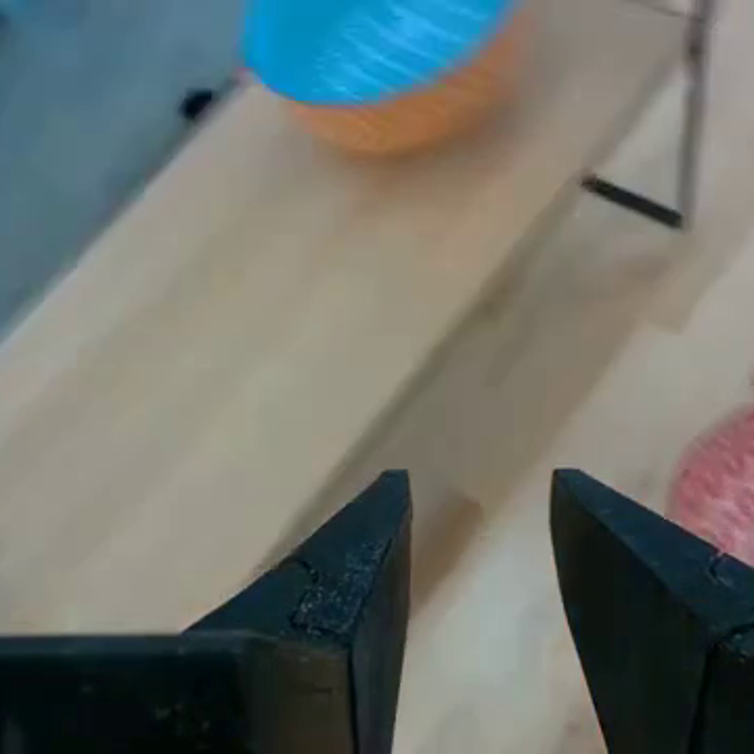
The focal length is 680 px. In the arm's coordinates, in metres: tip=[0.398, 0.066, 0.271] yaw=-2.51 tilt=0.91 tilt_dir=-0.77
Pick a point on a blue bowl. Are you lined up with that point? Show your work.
Blue bowl: pixel (340, 53)
Where the gripper would land if lowered straight down: (560, 698)
Offset right in the image ≈ -0.056 m
Offset up in the image ≈ 0.230 m
Image right, in the arm's axes = (cos(yaw), sin(yaw)) = (cos(-2.51), sin(-2.51)) = (-0.807, -0.590)
Image up, in the arm's axes = (-sin(yaw), cos(yaw)) = (0.590, -0.807)
Move = offset right × image right + offset up × image up = -0.056 × (-0.807, -0.590) + 0.230 × (0.590, -0.807) = (0.181, -0.153) m
Target = tip + move = (0.398, 0.066) + (0.181, -0.153) = (0.579, -0.087) m
Distance to move = √(0.181² + (-0.153)²) = 0.237 m
Lined up (within 0.02 m)? 0.237 ≥ 0.02, so no
